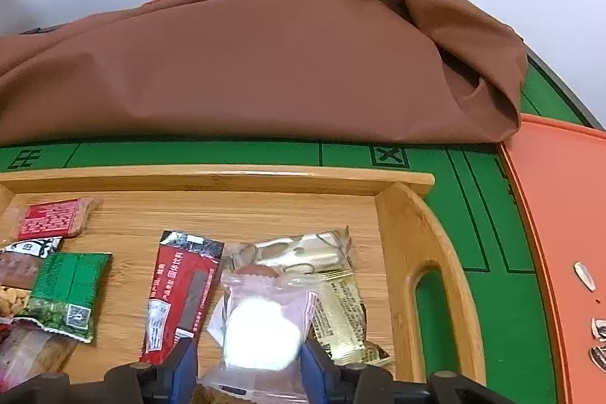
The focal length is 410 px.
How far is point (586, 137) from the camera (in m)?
0.332
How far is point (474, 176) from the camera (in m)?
0.308
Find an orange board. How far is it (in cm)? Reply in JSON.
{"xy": [594, 197], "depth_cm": 27.4}
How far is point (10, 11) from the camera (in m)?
0.759
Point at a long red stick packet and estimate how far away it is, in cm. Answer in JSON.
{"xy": [186, 267], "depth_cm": 22.5}
